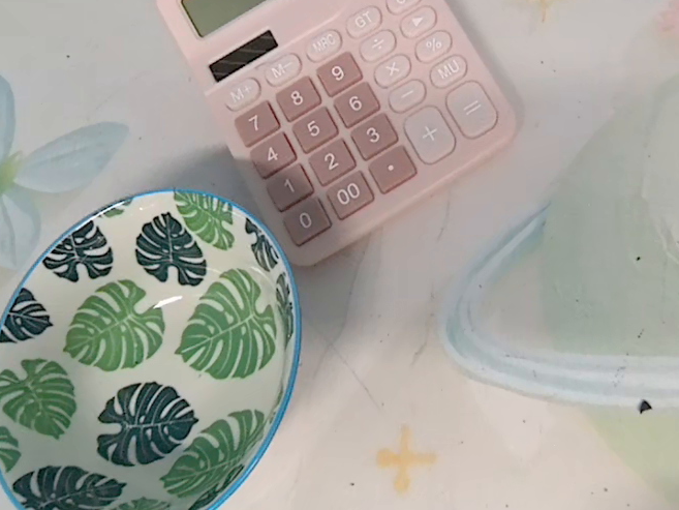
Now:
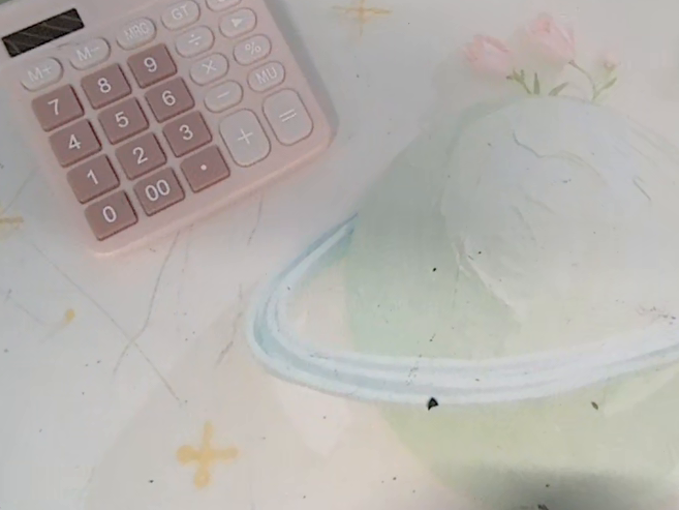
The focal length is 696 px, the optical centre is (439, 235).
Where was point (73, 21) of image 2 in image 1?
[268, 42]
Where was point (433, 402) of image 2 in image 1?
[646, 406]
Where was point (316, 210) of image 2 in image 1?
[506, 203]
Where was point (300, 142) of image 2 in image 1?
[485, 133]
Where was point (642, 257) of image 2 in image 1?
out of view
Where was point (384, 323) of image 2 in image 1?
[586, 318]
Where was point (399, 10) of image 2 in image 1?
out of view
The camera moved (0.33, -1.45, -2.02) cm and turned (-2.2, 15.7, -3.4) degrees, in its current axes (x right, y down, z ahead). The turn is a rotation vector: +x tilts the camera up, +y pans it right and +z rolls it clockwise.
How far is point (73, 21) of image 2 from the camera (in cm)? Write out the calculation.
Same point in image 1: (268, 42)
Lens distortion: small, but non-square pixels can throw off triangulation
Depth: about 30.3 cm
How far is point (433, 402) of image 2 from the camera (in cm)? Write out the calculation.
Same point in image 1: (646, 406)
Lens distortion: small, but non-square pixels can throw off triangulation
Depth: about 29.9 cm
